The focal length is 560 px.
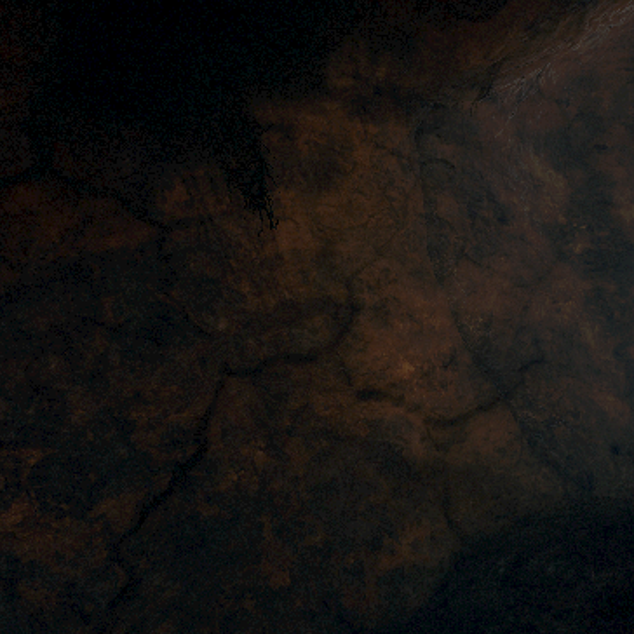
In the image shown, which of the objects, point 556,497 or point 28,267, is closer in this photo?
point 28,267

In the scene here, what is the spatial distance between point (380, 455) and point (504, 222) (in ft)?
11.9

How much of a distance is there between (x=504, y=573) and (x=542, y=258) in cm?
424

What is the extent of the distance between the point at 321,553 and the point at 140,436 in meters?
1.88

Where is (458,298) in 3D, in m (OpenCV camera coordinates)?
(1.85, -0.25, 7.12)

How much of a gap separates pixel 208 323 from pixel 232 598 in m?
2.24

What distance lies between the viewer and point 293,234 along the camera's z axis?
582cm

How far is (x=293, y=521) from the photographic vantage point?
207 inches

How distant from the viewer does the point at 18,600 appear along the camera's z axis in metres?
4.66

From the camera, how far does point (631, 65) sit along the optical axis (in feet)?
24.7

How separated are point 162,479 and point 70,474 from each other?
0.71 metres

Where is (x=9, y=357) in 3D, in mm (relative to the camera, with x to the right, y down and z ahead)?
(-2308, 277, 4540)

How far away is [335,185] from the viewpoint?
19.3 feet

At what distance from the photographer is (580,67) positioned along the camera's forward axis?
7.13 m

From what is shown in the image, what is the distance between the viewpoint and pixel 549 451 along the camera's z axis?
6.53 meters

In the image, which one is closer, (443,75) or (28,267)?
(28,267)

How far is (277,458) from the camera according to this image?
5.31 metres

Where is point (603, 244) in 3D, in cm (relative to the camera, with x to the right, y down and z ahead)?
(441, -112, 813)

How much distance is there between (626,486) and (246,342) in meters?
4.18

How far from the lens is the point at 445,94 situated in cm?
580

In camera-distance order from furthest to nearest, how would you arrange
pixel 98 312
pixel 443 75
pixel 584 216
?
pixel 584 216 > pixel 443 75 > pixel 98 312

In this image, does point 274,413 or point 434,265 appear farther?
point 434,265

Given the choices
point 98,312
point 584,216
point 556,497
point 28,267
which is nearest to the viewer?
point 28,267
